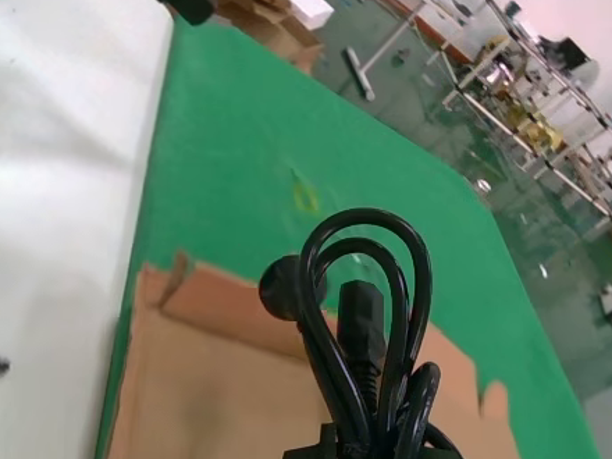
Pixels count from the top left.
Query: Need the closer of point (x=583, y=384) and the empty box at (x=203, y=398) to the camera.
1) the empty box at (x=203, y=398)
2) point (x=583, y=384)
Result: 1) the empty box at (x=203, y=398)
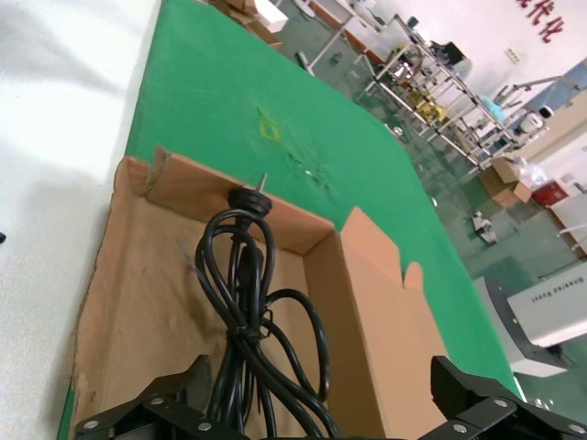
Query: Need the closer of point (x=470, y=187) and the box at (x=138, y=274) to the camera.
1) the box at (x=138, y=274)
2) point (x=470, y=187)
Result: 1) the box at (x=138, y=274)
